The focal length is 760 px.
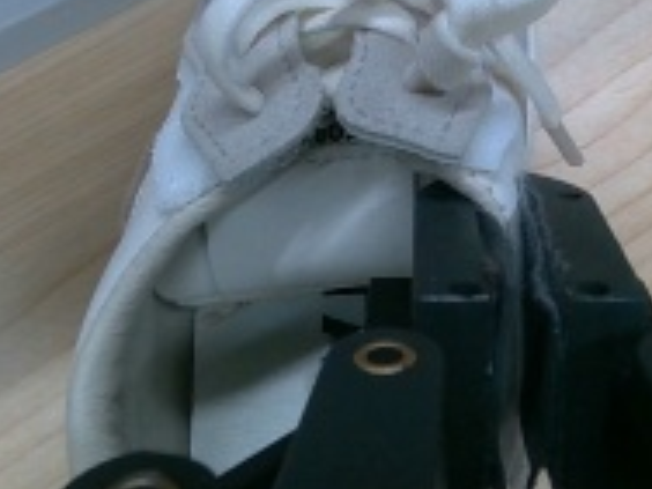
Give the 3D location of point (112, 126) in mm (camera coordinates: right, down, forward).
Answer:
(-49, -28, 185)

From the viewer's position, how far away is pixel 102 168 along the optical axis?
0.18 meters

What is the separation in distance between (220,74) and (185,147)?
1.0 cm

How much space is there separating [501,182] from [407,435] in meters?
0.04

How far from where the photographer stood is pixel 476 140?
0.09 metres

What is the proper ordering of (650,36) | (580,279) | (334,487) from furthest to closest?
(650,36) > (580,279) > (334,487)

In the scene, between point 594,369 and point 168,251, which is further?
point 168,251

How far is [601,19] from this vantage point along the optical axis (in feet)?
0.58

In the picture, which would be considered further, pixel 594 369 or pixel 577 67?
pixel 577 67

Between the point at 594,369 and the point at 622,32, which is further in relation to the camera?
the point at 622,32

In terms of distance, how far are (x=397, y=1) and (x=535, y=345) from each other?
4.6 cm

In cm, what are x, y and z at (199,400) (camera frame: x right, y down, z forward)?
(-2.1, 2.6, 13.3)

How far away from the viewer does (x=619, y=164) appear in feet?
0.55

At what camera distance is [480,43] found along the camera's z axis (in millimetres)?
90

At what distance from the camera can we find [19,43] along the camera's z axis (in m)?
0.19

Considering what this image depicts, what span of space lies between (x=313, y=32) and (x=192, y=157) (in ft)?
0.07

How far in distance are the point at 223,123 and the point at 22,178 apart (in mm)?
104

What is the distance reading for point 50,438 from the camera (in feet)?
0.55

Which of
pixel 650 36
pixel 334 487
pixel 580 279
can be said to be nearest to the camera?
pixel 334 487

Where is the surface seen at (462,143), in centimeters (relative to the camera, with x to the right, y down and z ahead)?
(1.7, -1.2, 9.1)

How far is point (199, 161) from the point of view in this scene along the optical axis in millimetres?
97

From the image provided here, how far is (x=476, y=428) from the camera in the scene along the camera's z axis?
0.08 m
